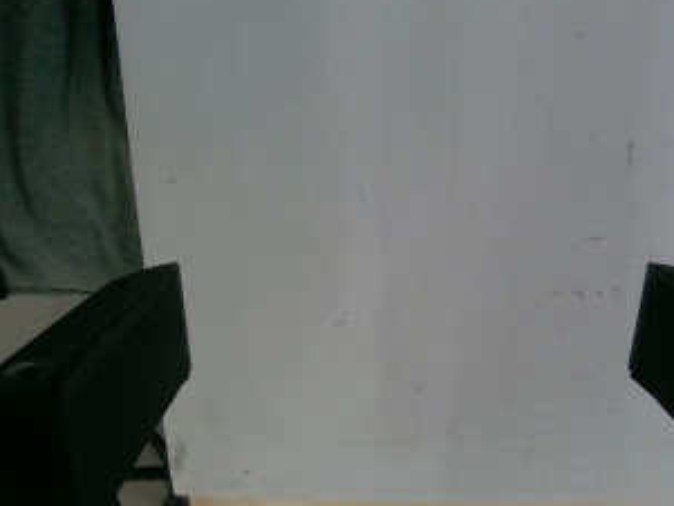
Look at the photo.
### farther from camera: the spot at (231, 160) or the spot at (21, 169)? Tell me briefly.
The spot at (21, 169) is the farther one.

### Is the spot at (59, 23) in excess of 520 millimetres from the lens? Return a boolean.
False

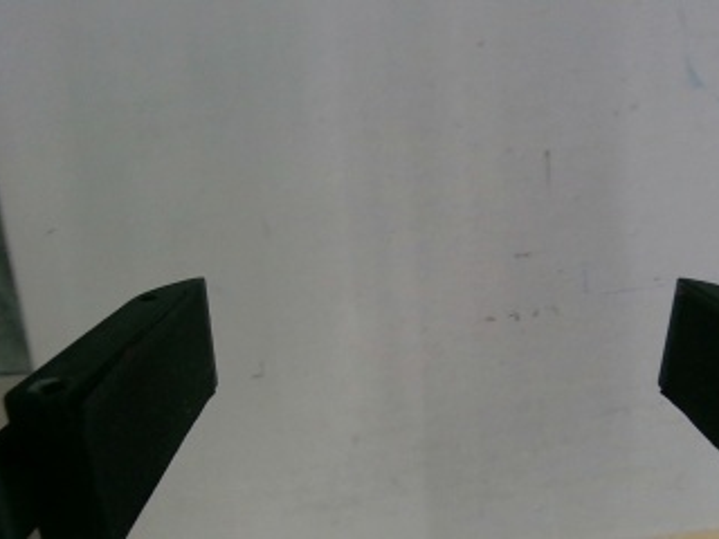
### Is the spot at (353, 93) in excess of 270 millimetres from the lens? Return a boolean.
False

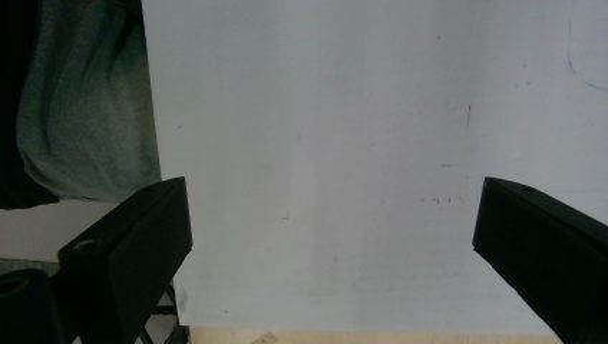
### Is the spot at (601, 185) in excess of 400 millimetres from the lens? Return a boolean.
False

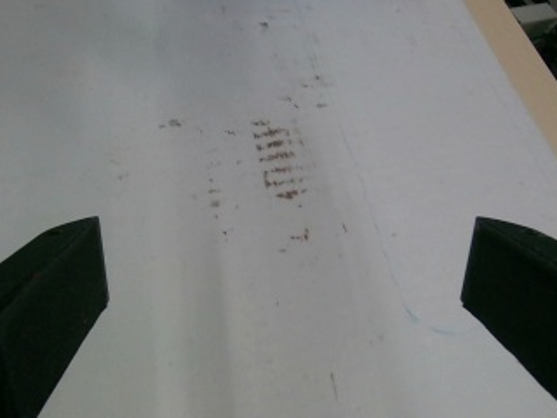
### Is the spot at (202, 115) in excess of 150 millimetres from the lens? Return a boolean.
True

